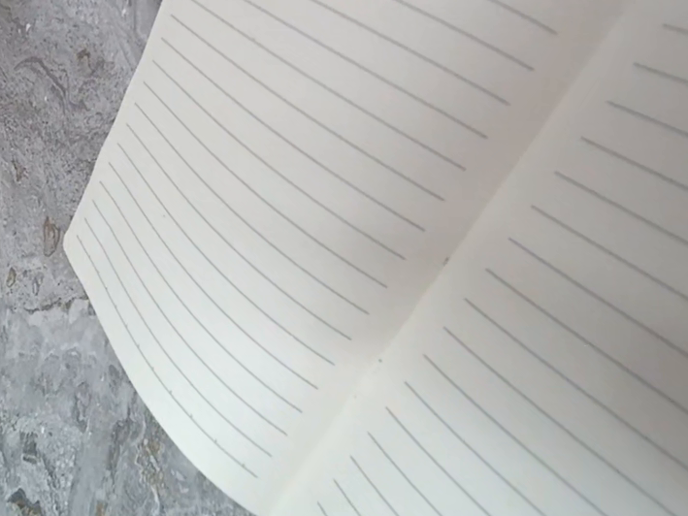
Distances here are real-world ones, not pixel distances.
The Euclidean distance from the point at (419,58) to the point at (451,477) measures 10.1 cm.
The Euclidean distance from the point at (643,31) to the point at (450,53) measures 4.0 cm.
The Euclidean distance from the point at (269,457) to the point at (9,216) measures 17.5 cm.
